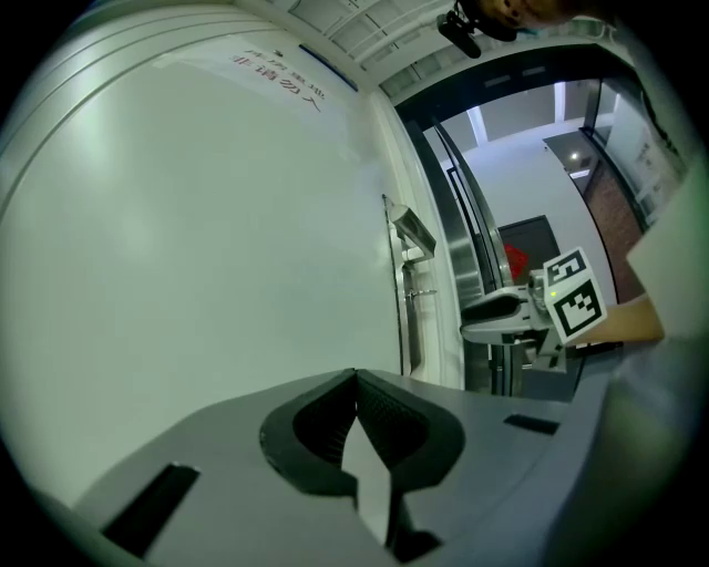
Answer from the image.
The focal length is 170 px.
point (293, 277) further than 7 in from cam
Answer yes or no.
No.
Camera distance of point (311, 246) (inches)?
Depth: 6.2 in.
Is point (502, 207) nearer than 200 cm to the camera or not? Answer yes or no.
No.
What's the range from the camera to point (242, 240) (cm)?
The camera is 10.8 cm from point (242, 240).
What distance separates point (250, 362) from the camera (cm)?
Roughly 9.6 cm from the viewpoint.
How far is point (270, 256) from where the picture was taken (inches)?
It's about 4.9 in away.
